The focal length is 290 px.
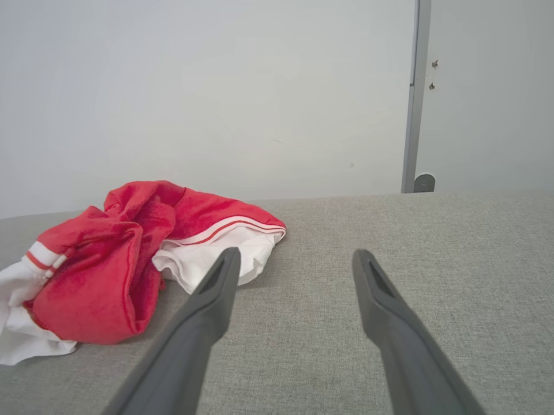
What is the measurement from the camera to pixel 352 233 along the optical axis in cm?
30.3

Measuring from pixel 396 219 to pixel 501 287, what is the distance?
0.394 feet

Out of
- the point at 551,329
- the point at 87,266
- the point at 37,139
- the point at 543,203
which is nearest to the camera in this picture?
the point at 551,329

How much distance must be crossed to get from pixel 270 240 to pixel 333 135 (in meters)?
0.351

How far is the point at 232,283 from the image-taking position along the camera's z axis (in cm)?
9.6

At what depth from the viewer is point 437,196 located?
1.157ft

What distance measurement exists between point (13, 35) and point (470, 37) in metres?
0.878

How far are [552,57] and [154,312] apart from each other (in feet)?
2.488

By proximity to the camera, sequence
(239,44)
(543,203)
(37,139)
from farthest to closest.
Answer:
(37,139)
(239,44)
(543,203)

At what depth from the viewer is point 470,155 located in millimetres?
603

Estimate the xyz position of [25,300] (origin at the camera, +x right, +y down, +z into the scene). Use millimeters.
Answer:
(-194, 72, 222)

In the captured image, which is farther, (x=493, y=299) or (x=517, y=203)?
(x=517, y=203)

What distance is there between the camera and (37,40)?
1.822ft

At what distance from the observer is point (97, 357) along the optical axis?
8.78 inches

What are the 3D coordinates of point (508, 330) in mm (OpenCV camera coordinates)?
(159, 85, 184)

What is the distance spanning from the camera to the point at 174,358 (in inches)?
2.73

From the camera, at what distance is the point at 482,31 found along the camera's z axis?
0.487 metres

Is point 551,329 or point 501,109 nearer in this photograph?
point 551,329

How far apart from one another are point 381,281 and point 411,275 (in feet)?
0.571

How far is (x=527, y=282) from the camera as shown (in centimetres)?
21.4

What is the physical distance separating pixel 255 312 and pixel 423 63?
0.540m

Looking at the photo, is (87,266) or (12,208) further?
(12,208)

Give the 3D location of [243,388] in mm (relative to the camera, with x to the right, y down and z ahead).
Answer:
(-22, 118, 185)
